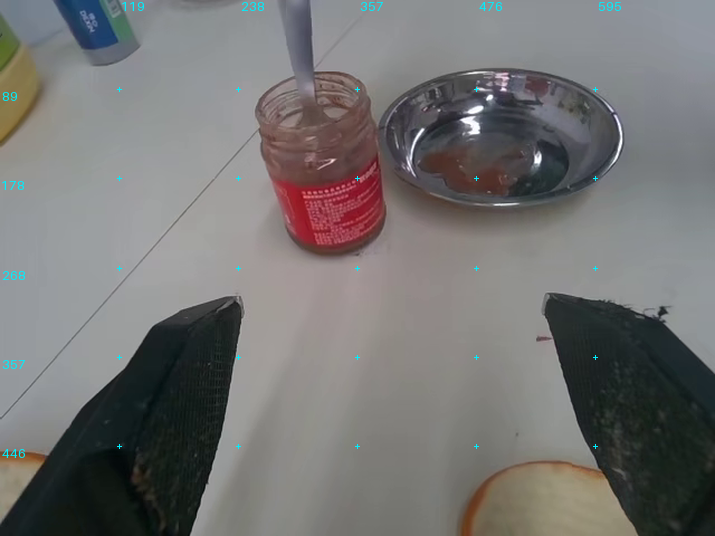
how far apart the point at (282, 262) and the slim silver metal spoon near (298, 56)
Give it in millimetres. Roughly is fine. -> My estimate is 107 millimetres.
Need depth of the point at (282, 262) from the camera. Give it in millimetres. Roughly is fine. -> The point at (282, 262) sits about 249 millimetres away.
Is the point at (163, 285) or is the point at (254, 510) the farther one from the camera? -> the point at (163, 285)
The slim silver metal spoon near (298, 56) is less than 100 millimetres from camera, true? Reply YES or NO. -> NO
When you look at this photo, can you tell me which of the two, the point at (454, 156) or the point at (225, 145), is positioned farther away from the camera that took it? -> My answer is the point at (225, 145).
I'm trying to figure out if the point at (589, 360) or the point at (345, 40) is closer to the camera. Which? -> The point at (589, 360) is closer to the camera.
